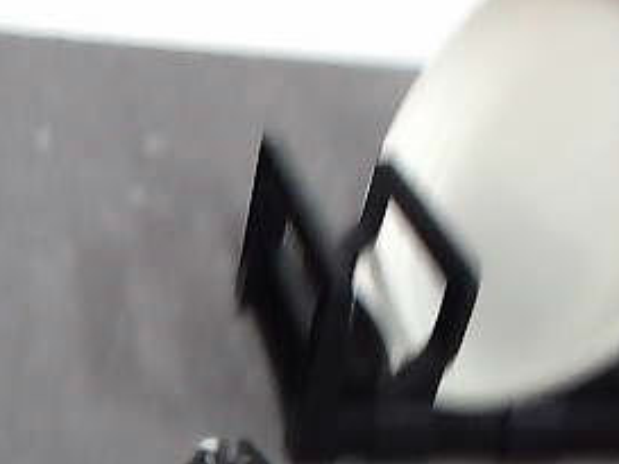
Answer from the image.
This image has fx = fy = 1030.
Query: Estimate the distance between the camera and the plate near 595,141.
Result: About 41.9 cm
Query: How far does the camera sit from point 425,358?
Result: About 39.3 cm
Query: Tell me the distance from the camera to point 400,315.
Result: About 45.0 cm
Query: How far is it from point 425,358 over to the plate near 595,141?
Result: About 11.1 cm
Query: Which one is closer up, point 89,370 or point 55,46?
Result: Point 89,370
